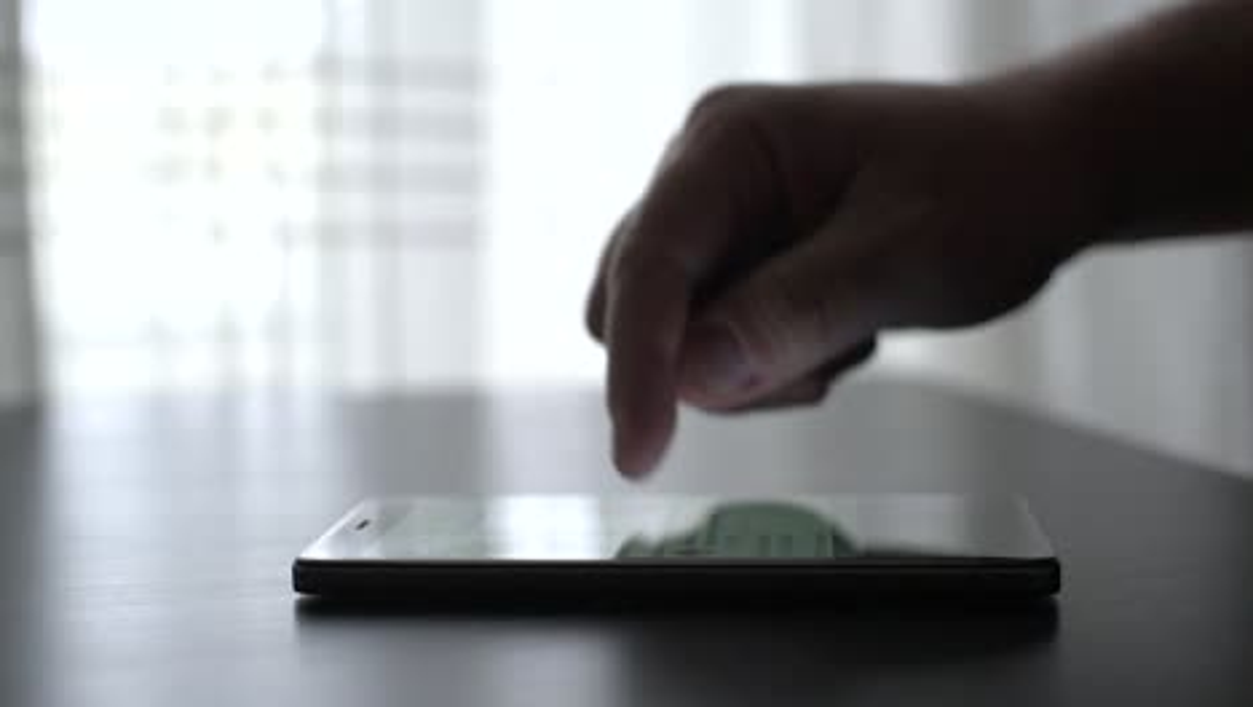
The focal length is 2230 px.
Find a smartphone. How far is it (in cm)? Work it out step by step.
Location: (684, 550)
Edges: (298, 561), (1048, 544)
Size in the image = √((1048 - 298)² + (561 - 544)²) = 750 px
Real size ≈ 14.4 cm
Depth = focal length · real size / size in the image = 2230 · 14.4 / 750 = 42.8 cm
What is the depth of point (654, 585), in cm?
41.1
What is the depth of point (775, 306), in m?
0.501
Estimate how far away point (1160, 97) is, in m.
0.548
